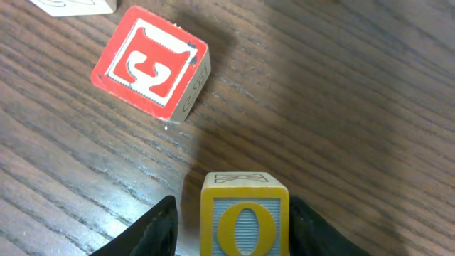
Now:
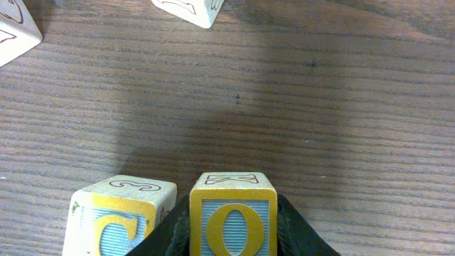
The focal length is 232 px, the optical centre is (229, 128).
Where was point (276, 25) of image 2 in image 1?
out of view
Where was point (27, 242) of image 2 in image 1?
out of view
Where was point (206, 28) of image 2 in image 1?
out of view
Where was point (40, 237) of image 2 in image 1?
out of view
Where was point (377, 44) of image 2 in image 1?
out of view
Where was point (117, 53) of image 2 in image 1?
out of view
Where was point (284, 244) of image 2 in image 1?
on the gripper
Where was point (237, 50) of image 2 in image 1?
out of view
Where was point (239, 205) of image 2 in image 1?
moved
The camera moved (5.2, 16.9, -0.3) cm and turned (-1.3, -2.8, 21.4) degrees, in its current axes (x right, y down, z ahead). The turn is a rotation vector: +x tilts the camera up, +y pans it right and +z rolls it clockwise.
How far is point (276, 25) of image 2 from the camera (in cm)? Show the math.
Match in image 1: out of view, so can't triangulate
Depth ≈ 10.8 cm
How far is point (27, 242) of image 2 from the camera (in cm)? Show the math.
Match in image 1: out of view, so can't triangulate
Depth ≈ 10.9 cm
